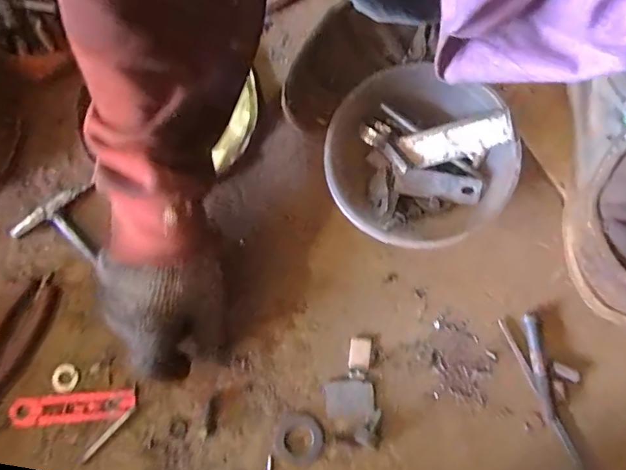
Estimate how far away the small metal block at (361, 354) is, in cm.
43.3
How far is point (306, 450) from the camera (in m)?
0.41
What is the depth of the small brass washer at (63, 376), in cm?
40.6
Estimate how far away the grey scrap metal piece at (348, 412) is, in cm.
42.1
